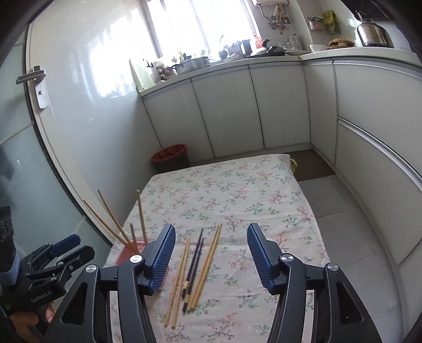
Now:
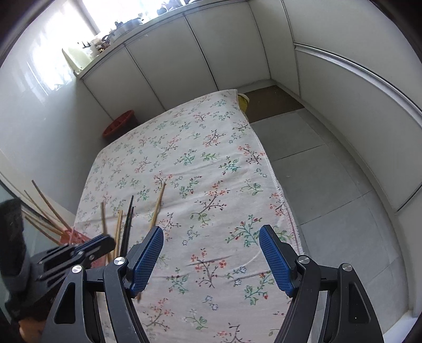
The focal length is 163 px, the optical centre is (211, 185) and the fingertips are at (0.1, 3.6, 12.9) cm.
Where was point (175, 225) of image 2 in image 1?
[248, 259]
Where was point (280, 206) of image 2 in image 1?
[323, 253]
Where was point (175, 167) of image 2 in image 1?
[245, 214]
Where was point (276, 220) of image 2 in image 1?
[321, 261]
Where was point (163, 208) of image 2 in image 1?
[236, 245]
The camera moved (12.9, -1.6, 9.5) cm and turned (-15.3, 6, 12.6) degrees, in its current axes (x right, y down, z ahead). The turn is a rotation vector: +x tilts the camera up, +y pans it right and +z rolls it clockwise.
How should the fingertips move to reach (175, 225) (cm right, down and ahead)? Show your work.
Match in image 1: (248, 259)
Lens distortion: too large to triangulate
Depth: about 26.4 cm
Right of the camera: about -6.2 cm
Down from the camera: about 6.8 cm
Offset = (right, down, depth) - fingertips = (-6.2, 6.8, 26.4) - (0.1, 3.6, 12.9) = (-6.3, 3.2, 13.5) cm
Between the fingers? no
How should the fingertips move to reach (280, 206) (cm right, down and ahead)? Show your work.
Match in image 1: (323, 253)
Lens distortion: too large to triangulate
Depth: about 22.3 cm
Right of the camera: about 10.1 cm
Down from the camera: about 3.1 cm
Offset = (right, down, depth) - fingertips = (10.1, 3.1, 22.3) - (0.1, 3.6, 12.9) = (10.0, -0.5, 9.4) cm
Between the fingers? no
